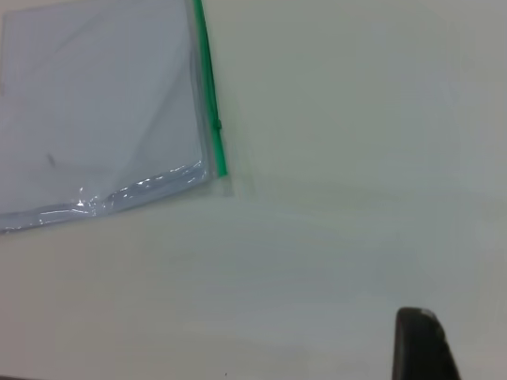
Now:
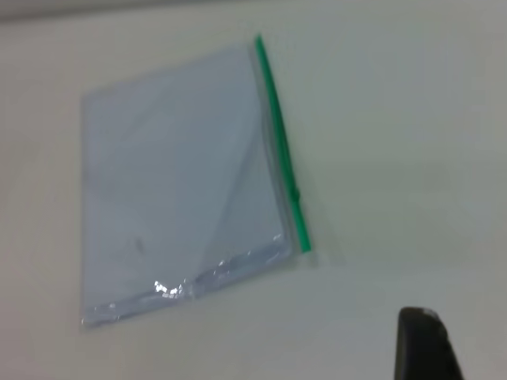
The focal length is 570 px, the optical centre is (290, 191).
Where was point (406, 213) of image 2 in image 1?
[319, 151]
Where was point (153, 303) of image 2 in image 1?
[61, 216]
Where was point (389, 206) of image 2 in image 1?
[304, 144]
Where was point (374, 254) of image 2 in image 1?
[286, 185]
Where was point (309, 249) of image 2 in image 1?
[225, 174]
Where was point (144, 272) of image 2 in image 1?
[54, 186]
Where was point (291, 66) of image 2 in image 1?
[224, 10]
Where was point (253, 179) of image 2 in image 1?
[176, 110]
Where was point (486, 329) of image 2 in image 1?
[380, 254]
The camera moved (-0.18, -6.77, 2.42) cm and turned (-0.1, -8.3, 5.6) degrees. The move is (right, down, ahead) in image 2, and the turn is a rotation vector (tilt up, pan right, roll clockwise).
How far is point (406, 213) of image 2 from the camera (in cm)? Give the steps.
Match in image 1: (319, 151)
Lens distortion: small
Without the rotation = (319, 151) rotated by (0.1, 8.3, -5.6) degrees = (399, 143)
Shift in y = 143 - 213 = -70 px
Pixels from centre = 143 - 191 = -48 px
Depth = (focal length * move down - pixels from centre * move ahead) / shift = (570 * (-6.77) - (-48) * 2.42) / (-70) = (-3858.9 - (-116.16)) / (-70) = -3742.74 / (-70) = 53.5 cm
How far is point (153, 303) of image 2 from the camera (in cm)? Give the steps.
Match in image 1: (61, 216)
Lens distortion: small
Without the rotation = (61, 216) rotated by (0.1, 8.3, -5.6) degrees = (155, 231)
Shift in y = 231 - 303 = -72 px
Pixels from centre = 231 - 191 = 40 px
Depth = (focal length * move down - pixels from centre * move ahead) / shift = (570 * (-6.77) - 40 * 2.42) / (-72) = (-3858.9 - 96.8) / (-72) = -3955.7 / (-72) = 54.9 cm
